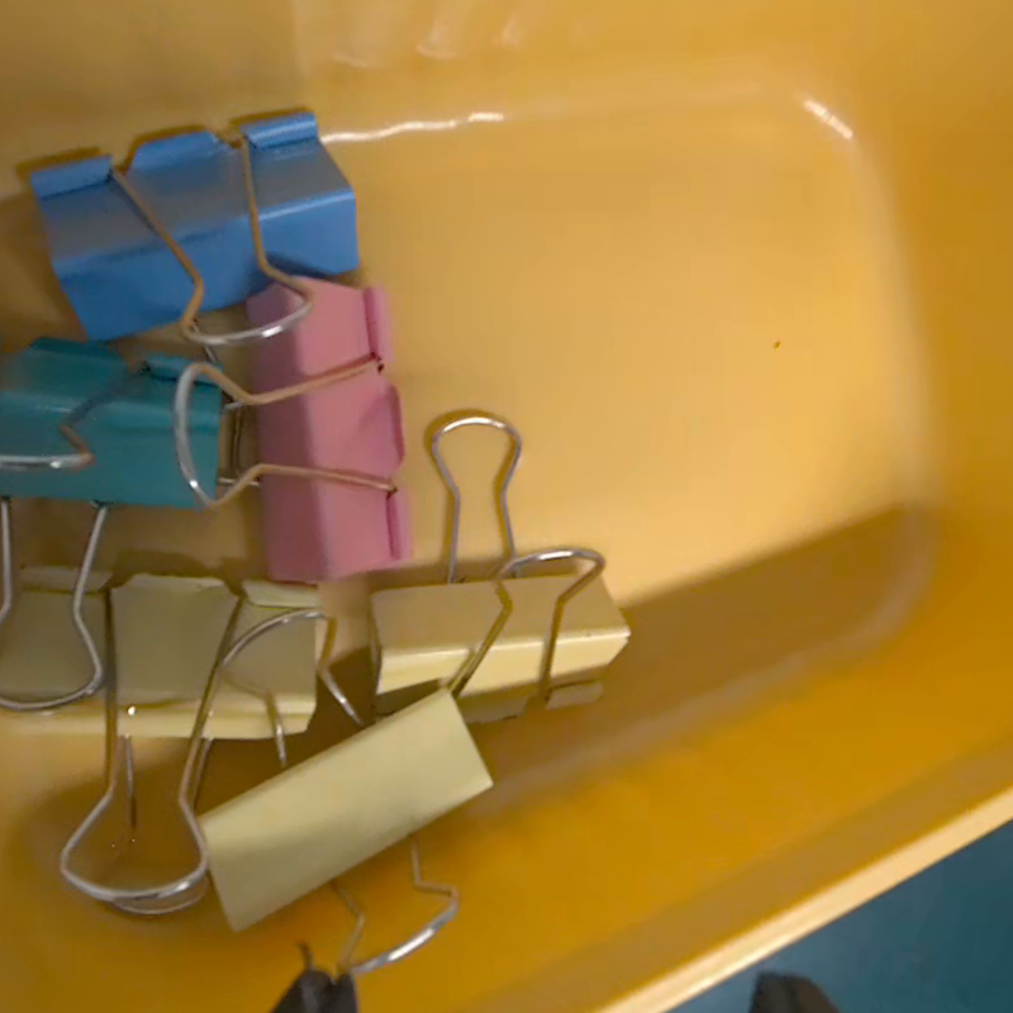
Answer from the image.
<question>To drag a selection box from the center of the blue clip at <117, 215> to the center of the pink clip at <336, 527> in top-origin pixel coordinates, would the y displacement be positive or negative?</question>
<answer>positive</answer>
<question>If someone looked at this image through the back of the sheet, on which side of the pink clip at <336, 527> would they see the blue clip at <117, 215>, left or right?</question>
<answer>right</answer>
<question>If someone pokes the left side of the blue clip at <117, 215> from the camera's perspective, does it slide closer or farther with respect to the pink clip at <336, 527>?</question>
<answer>closer</answer>
